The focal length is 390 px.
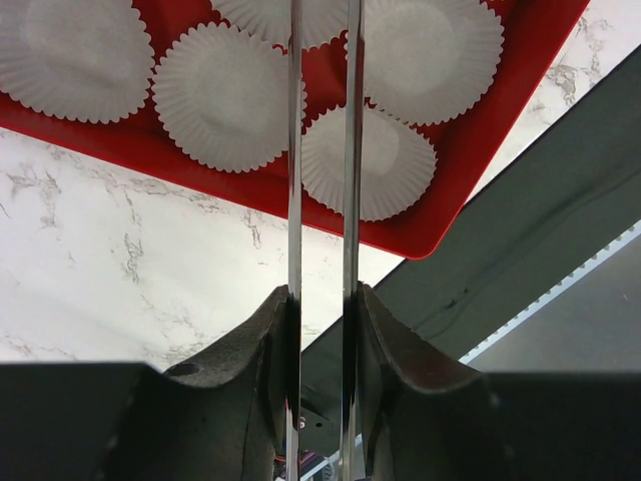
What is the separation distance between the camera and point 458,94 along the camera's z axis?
0.688ft

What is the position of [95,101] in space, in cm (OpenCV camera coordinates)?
(-11.5, -7.0, 19.4)

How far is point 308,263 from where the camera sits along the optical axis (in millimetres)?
290

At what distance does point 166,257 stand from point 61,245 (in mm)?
68

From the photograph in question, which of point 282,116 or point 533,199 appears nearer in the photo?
point 282,116

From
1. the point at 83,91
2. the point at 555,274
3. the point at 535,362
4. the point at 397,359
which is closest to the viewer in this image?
the point at 397,359

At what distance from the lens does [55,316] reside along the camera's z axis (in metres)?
0.290

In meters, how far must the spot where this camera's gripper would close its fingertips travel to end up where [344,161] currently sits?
0.099

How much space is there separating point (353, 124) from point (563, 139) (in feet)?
0.652

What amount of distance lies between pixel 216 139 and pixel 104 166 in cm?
8.2

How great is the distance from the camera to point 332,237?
281mm

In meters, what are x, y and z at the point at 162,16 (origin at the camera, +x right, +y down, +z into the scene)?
(-0.079, -0.110, 0.189)

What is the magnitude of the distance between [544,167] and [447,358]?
23.5 cm

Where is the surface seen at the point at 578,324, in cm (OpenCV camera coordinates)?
(22.3, 7.2, 34.5)

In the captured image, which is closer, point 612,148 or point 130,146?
point 130,146

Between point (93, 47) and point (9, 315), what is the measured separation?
0.704ft

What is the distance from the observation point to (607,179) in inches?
10.84

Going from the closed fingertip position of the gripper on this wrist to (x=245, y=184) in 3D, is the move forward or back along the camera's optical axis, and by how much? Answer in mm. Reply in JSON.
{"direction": "forward", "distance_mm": 63}

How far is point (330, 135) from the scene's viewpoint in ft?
0.702

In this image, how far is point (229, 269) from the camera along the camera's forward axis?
0.285 meters

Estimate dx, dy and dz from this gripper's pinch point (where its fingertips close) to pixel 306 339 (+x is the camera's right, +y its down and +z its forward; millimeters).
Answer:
(-15, 62, 178)

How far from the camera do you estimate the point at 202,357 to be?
0.082m

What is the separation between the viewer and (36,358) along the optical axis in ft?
1.012

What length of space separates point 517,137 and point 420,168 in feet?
0.269

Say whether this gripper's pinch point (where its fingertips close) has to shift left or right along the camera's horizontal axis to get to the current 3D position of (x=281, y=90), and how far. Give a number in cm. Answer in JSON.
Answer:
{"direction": "left", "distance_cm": 2.1}

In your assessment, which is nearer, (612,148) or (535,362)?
(612,148)

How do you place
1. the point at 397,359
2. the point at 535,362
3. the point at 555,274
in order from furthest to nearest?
1. the point at 535,362
2. the point at 555,274
3. the point at 397,359
